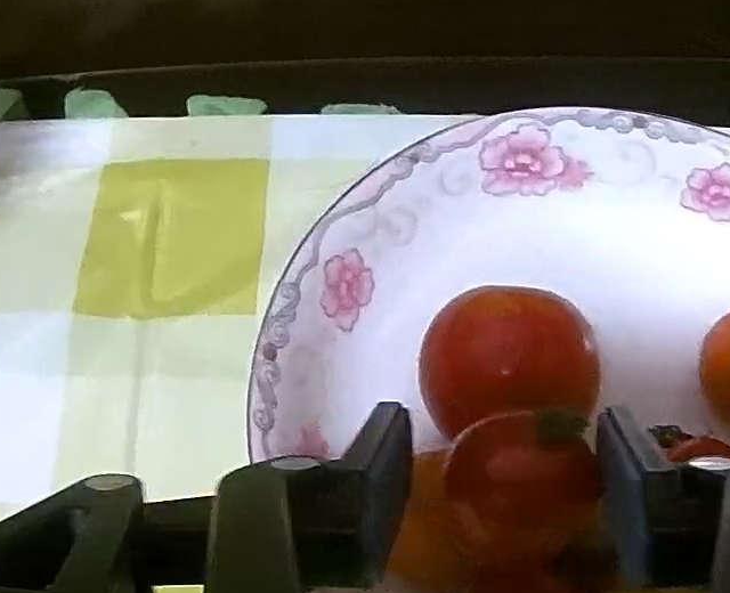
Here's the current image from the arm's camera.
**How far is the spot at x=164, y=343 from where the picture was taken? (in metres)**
0.24 metres.

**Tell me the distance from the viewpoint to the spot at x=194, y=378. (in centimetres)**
23 centimetres.

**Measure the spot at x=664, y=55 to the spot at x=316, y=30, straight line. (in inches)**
5 inches.

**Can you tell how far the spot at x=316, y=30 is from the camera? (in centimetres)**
30 centimetres.

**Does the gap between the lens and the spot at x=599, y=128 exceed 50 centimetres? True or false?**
False.

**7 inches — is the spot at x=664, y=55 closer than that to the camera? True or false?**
False.

